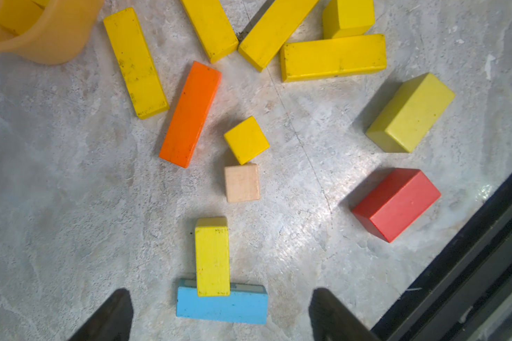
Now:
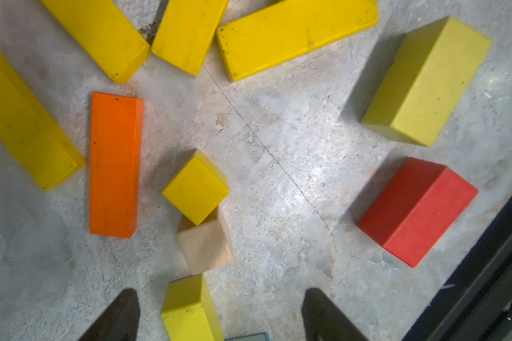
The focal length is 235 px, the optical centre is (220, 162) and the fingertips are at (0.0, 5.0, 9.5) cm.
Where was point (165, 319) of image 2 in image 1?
[197, 234]
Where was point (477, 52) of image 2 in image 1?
[445, 98]
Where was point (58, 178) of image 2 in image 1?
[150, 110]
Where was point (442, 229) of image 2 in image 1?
[414, 216]
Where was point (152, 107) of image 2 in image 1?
[225, 84]
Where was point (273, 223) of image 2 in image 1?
[289, 191]
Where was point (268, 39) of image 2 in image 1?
[314, 58]
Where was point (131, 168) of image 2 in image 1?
[202, 117]
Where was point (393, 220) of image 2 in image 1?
[379, 202]
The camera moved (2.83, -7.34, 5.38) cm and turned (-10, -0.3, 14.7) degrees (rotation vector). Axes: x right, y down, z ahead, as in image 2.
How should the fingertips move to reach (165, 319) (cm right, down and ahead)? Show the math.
Same point in image 1: (197, 234)
Lens distortion: small
With the camera's turn undone = (197, 234) rotated by (10, 0.3, -14.7) degrees = (212, 195)
Disparity in y = 195 − 319 = -124 px
Pixels from centre = 195 − 162 = 33 px
Depth = (focal length × move down − pixels from centre × move ahead) ÷ disparity = (235 × (-7.34) − 33 × 5.38) ÷ (-124) = (-1724.9 − 177.54) ÷ (-124) = -1902.44 ÷ (-124) = 15.3 cm
Right of the camera ≈ -3.6 cm
Down from the camera ≈ 9.6 cm
From the fingertips = (right, down, depth) − fingertips = (-3.6, 9.6, 15.3) − (0.0, 5.0, 9.5) = (-3.6, 4.6, 5.8) cm
Would closing now pinch that exact spot? no
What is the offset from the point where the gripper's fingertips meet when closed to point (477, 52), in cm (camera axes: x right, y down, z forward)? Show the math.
Same point in image 1: (445, 98)
Lens distortion: small
With the camera's turn undone = (445, 98) rotated by (10, 0.3, -14.7) degrees = (436, -11)
Disparity in y = -11 − 52 = -63 px
Pixels from centre = -11 − 162 = -173 px
Depth = (focal length × move down − pixels from centre × move ahead) ÷ disparity = (235 × (-7.34) − (-173) × 5.38) ÷ (-63) = (-1724.9 − (-930.74)) ÷ (-63) = -794.16 ÷ (-63) = 12.6 cm
Right of the camera ≈ 13.8 cm
Down from the camera ≈ -5.6 cm
From the fingertips = (right, down, depth) − fingertips = (13.8, -5.6, 12.6) − (0.0, 5.0, 9.5) = (13.8, -10.6, 3.1) cm
Would closing now pinch that exact spot? no
